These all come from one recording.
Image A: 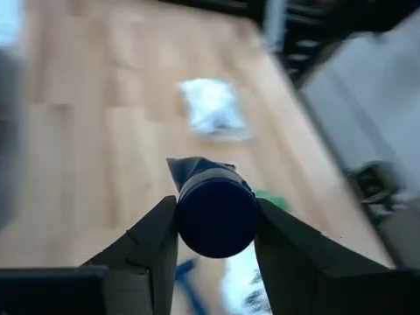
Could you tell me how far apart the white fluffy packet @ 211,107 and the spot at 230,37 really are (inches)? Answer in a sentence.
Between the white fluffy packet @ 211,107 and the spot at 230,37, the distance is 9.4 inches.
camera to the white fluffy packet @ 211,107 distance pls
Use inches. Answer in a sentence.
The camera depth at the white fluffy packet @ 211,107 is 14.8 inches.
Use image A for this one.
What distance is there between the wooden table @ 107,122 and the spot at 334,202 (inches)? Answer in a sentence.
Measured in 3D, the distance from the wooden table @ 107,122 to the spot at 334,202 is 12.2 inches.
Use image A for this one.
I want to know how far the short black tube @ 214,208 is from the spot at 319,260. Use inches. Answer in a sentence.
The spot at 319,260 lies at a distance from the short black tube @ 214,208 of about 1.5 inches.
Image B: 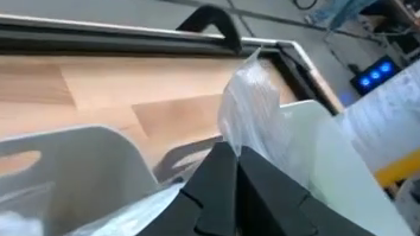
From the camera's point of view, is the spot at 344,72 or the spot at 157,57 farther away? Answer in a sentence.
Of the two, the spot at 157,57 and the spot at 344,72, the farther is the spot at 344,72.
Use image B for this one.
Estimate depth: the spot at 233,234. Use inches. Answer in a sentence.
Measured from the camera, the spot at 233,234 is 2.4 inches away.
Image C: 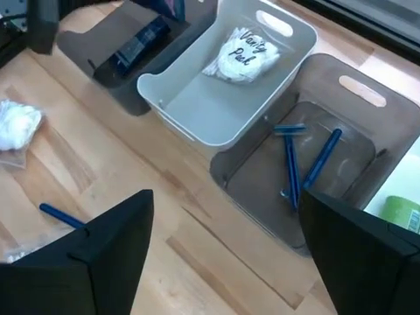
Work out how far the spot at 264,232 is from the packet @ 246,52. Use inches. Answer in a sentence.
Measured point to point, the spot at 264,232 and the packet @ 246,52 are 9.1 inches apart.
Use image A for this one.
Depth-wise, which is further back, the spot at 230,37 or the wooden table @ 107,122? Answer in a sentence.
For the spot at 230,37 versus the wooden table @ 107,122, the deeper object is the spot at 230,37.
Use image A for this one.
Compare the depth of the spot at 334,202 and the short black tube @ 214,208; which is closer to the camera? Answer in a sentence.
Of the spot at 334,202 and the short black tube @ 214,208, the one in front from the camera's view is the short black tube @ 214,208.
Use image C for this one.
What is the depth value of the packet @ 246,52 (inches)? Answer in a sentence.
The estimated depth of the packet @ 246,52 from the camera is 15.0 inches.
